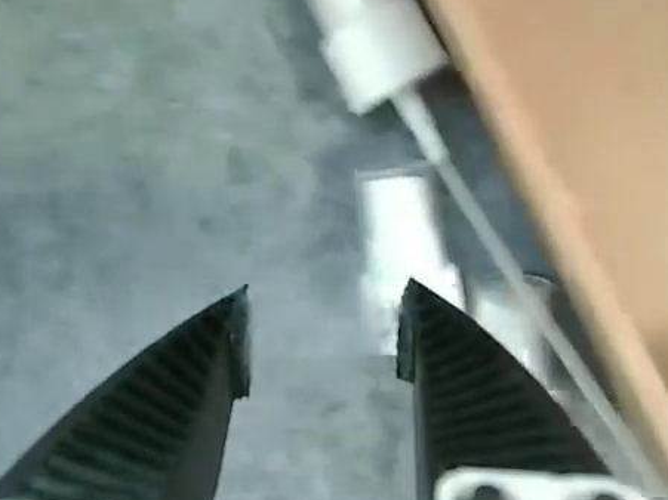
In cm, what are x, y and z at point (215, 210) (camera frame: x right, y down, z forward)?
(-2.9, -1.0, 16.2)

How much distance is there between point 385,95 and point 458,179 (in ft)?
0.10

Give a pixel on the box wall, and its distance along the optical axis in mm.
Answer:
(523,123), 114 mm

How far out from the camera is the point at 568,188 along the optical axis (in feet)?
0.50

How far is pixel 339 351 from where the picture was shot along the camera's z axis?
17.0 centimetres

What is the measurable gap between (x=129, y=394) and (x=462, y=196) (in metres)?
0.09

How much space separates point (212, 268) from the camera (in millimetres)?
166

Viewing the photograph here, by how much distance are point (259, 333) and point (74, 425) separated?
7.8 cm

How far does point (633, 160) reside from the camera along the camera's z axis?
0.15m

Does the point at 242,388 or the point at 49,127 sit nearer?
the point at 242,388

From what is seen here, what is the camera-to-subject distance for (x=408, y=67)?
13.0 centimetres

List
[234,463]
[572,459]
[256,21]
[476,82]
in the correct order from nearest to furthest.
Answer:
[572,459] < [476,82] < [256,21] < [234,463]

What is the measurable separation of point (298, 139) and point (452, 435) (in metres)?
0.08

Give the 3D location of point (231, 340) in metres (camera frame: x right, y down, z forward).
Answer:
(-0.018, 0.016, 0.121)

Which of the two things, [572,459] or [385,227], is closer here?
[572,459]

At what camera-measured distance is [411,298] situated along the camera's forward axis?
0.13m

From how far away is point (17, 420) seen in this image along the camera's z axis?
182mm

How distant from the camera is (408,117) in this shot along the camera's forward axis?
0.451 feet
